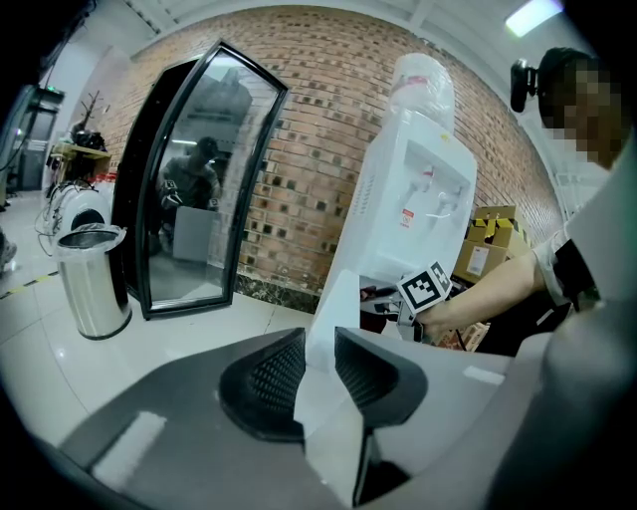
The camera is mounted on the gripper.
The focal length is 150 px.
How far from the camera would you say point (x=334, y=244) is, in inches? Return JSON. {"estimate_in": 29.1}
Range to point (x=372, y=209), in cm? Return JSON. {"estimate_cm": 33.8}
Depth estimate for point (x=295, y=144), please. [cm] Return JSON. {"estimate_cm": 63.7}
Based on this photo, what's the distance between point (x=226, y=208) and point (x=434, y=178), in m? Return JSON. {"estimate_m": 0.711}
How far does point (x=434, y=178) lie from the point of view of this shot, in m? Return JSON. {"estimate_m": 0.323}
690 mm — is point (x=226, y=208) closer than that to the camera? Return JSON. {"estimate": true}
